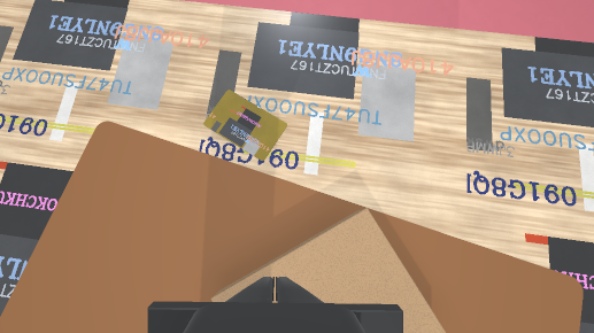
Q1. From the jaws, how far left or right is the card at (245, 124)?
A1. 35 mm to the left, approximately.

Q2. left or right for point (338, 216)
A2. Right, no doubt.

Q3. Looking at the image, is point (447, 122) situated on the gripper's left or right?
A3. Right.

